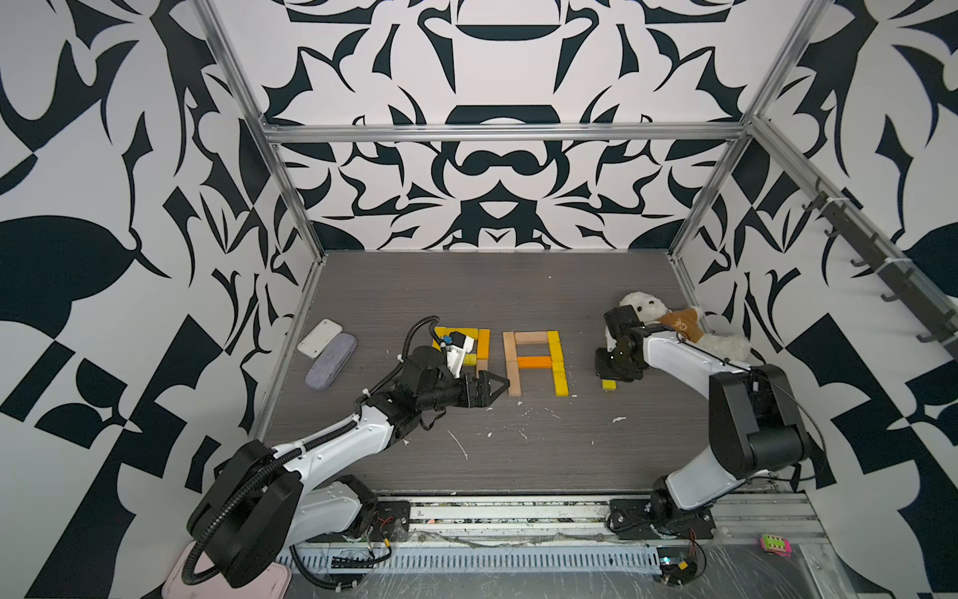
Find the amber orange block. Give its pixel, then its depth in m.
(484, 337), 1.024 m
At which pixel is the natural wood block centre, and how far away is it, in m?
(510, 336), 1.016 m
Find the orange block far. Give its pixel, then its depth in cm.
(545, 362), 97.1 cm
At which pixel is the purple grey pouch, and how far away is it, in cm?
(333, 361), 94.6 cm
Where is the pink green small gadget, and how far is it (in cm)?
(776, 544), 70.8 cm
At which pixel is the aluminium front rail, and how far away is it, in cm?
(797, 516), 78.1 cm
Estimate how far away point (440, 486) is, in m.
0.80
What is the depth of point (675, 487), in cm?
64.5
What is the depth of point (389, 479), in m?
0.81
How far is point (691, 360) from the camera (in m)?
0.57
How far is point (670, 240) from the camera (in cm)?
126.3
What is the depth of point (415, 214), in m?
1.17
